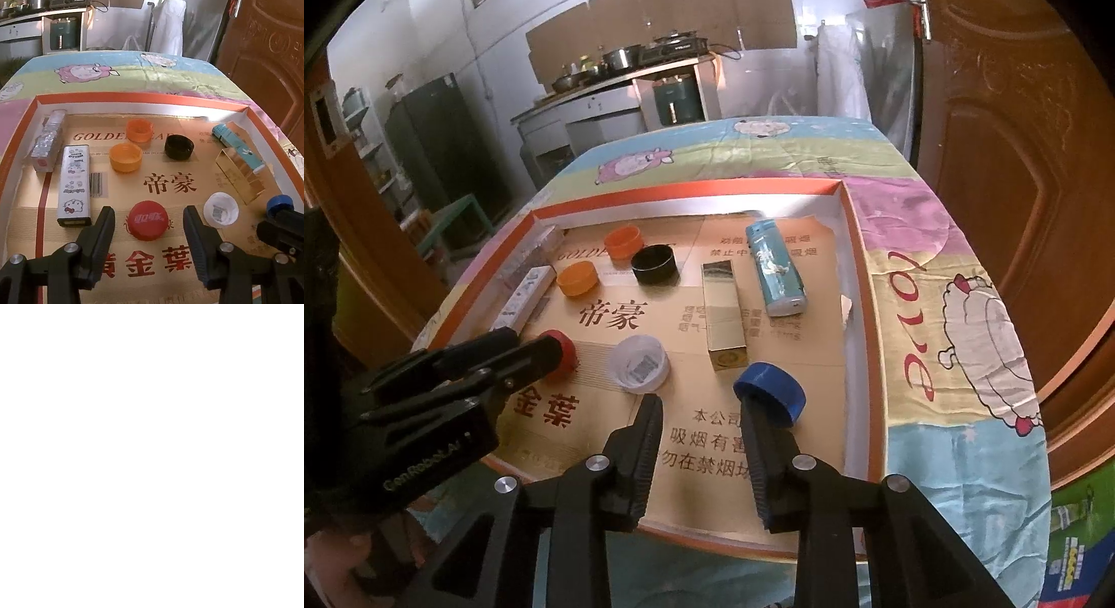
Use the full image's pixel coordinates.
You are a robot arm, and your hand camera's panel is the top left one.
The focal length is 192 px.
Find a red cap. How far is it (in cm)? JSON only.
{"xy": [148, 220], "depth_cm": 13.2}
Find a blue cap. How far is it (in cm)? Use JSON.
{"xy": [280, 204], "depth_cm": 14.6}
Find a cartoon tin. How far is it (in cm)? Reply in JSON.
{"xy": [74, 185], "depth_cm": 13.9}
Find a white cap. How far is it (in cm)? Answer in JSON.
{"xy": [221, 209], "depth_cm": 15.2}
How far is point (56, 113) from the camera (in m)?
0.196
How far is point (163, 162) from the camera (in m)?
0.189
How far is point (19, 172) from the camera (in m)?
0.151
